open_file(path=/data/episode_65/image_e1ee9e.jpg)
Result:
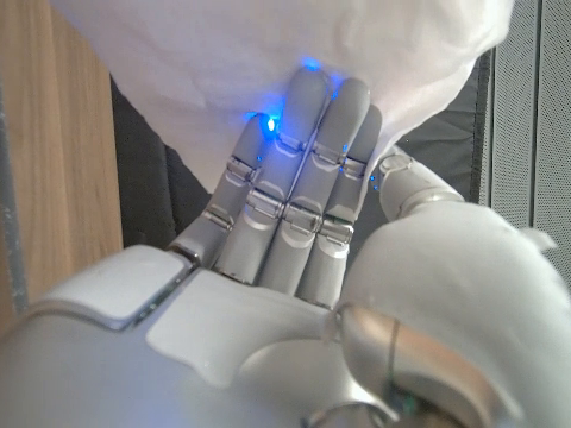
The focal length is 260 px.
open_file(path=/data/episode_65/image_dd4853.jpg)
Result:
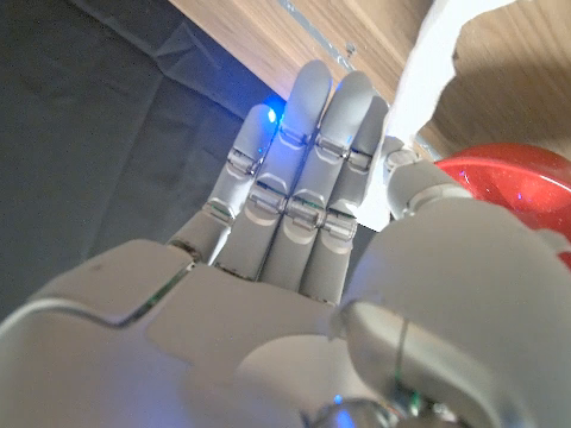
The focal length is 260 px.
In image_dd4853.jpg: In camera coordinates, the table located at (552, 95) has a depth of 8.0 inches.
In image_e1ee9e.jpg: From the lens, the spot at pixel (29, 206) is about 10.3 inches away.
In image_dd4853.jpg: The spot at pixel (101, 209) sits 20.9 inches from the camera.
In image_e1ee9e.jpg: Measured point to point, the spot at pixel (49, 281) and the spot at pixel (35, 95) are 7.0 inches apart.
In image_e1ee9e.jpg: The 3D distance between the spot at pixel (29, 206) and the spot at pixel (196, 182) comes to 10.9 inches.
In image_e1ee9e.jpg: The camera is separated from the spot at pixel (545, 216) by 41.8 inches.
